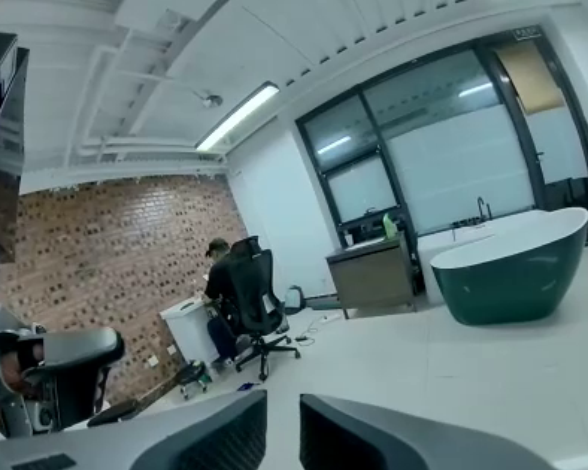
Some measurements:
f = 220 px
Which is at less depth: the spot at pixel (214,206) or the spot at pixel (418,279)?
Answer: The spot at pixel (418,279) is closest.
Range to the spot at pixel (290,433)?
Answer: About 0.97 m from the camera.
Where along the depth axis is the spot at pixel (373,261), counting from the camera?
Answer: Approximately 2.09 m.
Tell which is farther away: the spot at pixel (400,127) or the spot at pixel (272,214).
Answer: I'd go with the spot at pixel (272,214).
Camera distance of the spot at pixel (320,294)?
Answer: 3.16 m from the camera.
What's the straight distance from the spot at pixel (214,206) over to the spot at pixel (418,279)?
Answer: roughly 2.97 m
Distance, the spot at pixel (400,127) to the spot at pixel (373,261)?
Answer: Somewhere around 1.77 m.
